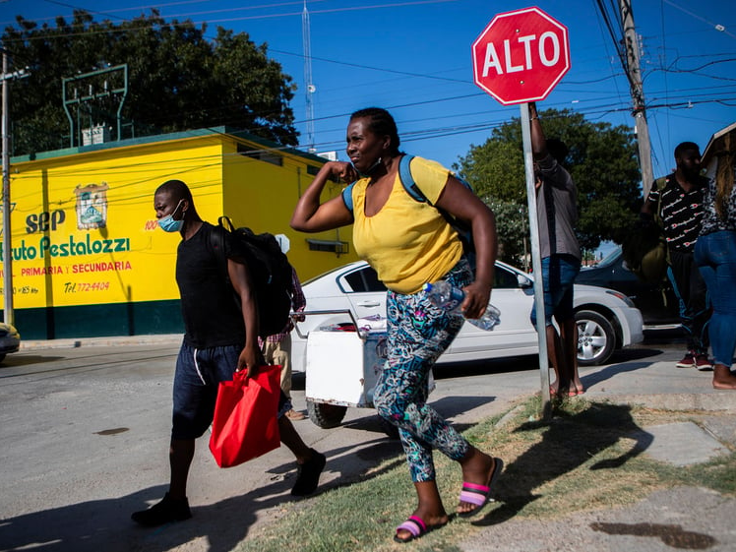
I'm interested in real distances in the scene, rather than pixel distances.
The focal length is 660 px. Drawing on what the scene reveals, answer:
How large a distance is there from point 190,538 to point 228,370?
0.86m

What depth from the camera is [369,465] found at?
14.4ft

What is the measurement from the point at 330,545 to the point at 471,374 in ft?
19.4

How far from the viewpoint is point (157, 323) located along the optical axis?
20259mm

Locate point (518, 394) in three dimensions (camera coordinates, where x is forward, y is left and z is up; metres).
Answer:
(6.38, -1.45, -1.14)

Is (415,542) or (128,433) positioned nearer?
(415,542)

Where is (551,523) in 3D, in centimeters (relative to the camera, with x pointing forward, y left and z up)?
(267, -74, -100)

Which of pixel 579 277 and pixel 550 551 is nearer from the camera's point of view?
pixel 550 551

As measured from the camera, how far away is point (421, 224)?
2706 millimetres

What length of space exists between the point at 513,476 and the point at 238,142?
61.7ft

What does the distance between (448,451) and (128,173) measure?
20.4 meters

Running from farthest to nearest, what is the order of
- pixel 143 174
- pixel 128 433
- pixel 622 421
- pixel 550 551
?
pixel 143 174 → pixel 128 433 → pixel 622 421 → pixel 550 551

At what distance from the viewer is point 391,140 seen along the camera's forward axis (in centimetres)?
293

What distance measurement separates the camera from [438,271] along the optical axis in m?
2.73

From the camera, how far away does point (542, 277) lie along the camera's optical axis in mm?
4585

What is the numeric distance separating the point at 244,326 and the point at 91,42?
3185 cm

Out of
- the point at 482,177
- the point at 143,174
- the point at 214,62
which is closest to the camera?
the point at 143,174

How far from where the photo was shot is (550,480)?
321 cm

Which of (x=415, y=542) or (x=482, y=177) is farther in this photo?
(x=482, y=177)

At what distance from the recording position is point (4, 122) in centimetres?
2095

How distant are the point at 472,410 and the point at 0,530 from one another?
3690mm

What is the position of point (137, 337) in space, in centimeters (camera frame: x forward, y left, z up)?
(1893, 663, -178)

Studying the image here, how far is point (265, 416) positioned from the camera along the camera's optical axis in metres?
3.48
